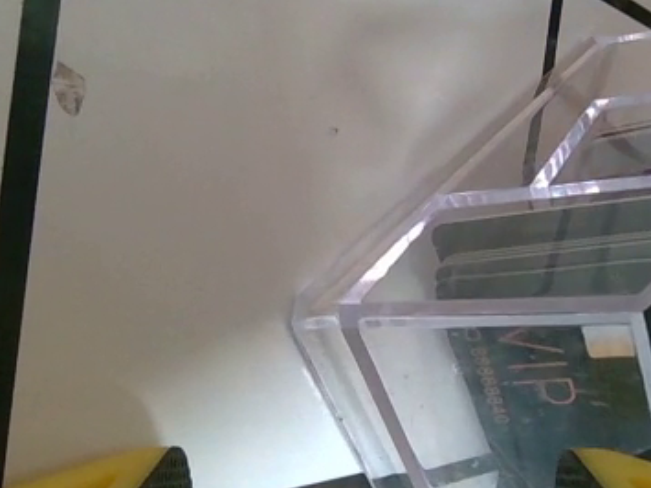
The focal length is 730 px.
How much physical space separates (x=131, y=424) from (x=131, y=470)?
0.01m

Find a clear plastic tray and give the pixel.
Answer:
(331,305)

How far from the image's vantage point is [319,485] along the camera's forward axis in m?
0.12

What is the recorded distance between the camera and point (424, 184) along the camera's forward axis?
0.12 m

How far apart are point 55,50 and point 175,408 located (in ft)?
0.16

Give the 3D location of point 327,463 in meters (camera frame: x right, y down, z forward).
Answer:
(0.000, 0.035, 0.118)

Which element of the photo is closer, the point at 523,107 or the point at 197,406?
the point at 197,406

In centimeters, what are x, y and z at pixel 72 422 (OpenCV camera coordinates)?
(-3.0, 2.1, 8.9)

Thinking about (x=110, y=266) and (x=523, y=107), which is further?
(x=523, y=107)

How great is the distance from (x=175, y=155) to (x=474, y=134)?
6.1 cm

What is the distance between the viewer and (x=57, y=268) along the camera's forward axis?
0.09 m

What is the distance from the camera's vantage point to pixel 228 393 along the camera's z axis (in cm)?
10.4

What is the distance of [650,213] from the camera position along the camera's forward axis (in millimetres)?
103

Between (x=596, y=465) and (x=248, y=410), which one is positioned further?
(x=248, y=410)

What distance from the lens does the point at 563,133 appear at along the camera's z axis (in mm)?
134

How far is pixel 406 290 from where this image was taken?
0.12 m

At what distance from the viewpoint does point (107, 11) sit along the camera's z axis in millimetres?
85
